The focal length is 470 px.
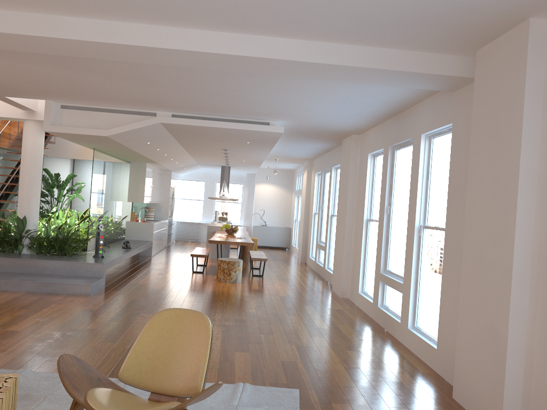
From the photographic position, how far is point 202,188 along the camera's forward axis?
16878mm

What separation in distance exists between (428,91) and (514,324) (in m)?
2.57

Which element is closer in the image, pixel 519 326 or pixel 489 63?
pixel 519 326

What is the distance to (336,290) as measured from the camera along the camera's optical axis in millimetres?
8188

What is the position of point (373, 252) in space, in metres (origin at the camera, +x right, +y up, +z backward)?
(1.45, -0.69, -6.87)

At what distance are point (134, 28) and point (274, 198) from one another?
1278 centimetres

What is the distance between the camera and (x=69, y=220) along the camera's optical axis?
29.9ft

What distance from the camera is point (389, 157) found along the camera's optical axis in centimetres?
626

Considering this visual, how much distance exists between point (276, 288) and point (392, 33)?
5531 mm

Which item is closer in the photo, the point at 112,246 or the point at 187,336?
the point at 187,336

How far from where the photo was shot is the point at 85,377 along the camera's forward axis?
262cm

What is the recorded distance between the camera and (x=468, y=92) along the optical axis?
4.17m

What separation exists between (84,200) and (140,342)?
1005 centimetres

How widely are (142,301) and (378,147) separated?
3.94m

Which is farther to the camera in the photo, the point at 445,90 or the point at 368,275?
the point at 368,275

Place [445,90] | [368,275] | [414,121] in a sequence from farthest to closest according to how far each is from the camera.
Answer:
[368,275], [414,121], [445,90]

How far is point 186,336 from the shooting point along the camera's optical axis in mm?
2937

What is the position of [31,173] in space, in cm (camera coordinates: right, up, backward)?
(-399, 52, -780)

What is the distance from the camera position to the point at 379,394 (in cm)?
377

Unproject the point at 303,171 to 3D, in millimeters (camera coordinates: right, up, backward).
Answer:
(842, 946, -13212)

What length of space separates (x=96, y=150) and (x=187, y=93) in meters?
3.86

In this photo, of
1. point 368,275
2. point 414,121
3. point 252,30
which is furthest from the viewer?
point 368,275

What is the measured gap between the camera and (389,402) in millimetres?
3618
